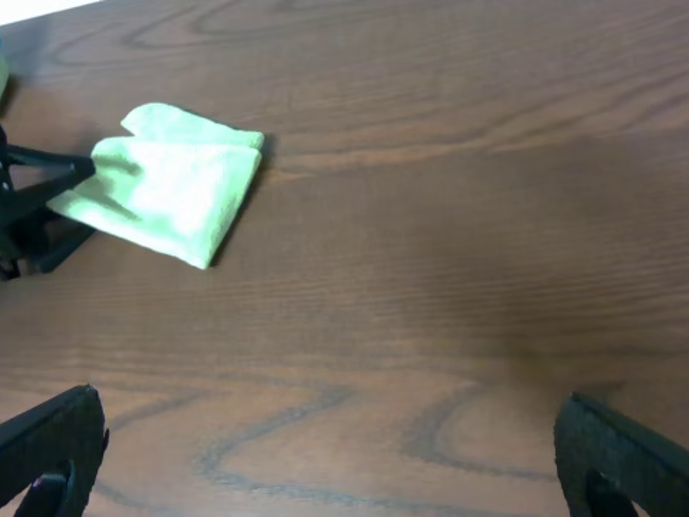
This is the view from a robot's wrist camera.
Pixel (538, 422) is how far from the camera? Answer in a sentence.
Pixel (538, 422) lies at roughly 27 centimeters from the camera.
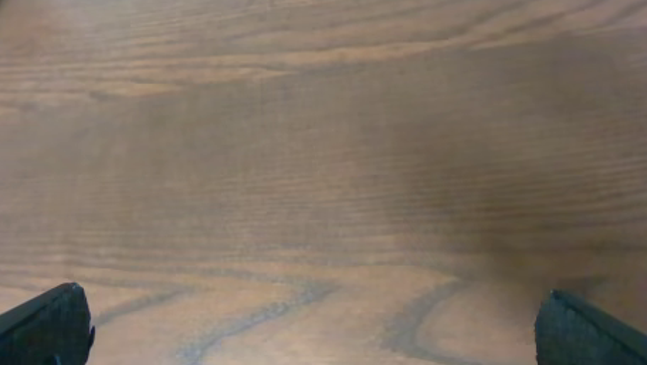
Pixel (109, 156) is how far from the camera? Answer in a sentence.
Pixel (109, 156) lies at roughly 39 centimeters from the camera.
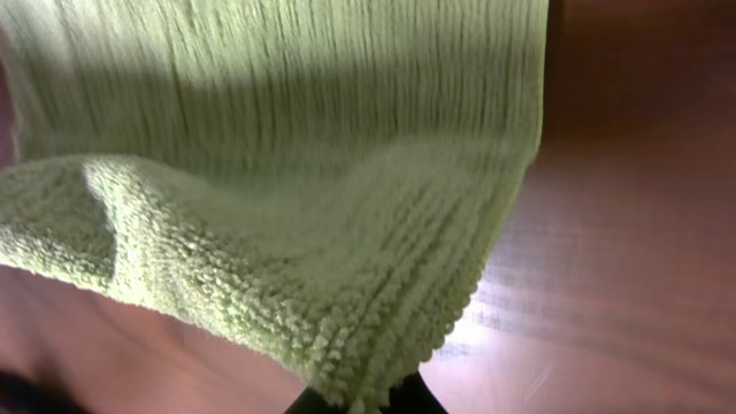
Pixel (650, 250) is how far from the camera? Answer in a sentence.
Pixel (650, 250) lies at roughly 11 centimeters from the camera.
